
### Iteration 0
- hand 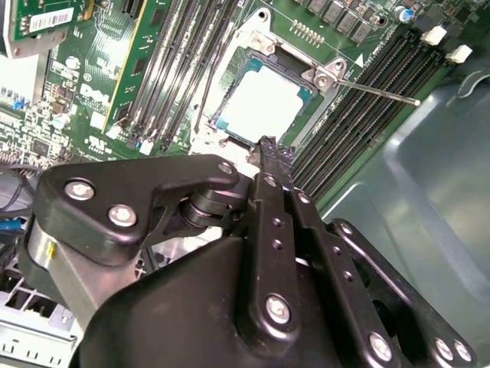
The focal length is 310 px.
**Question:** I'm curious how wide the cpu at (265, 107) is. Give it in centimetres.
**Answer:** 4.2 centimetres.


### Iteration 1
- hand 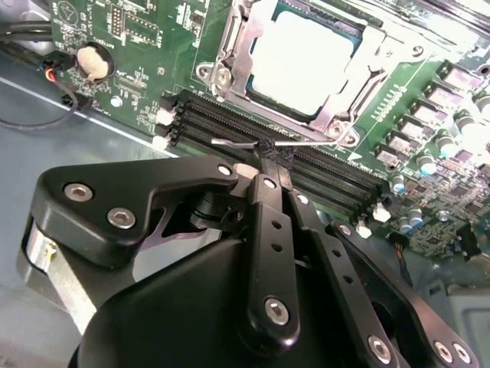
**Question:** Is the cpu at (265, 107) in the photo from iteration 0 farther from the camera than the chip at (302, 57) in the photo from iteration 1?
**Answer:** Yes.

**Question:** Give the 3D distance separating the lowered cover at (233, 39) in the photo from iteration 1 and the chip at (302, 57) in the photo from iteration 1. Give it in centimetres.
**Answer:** 3.6 centimetres.

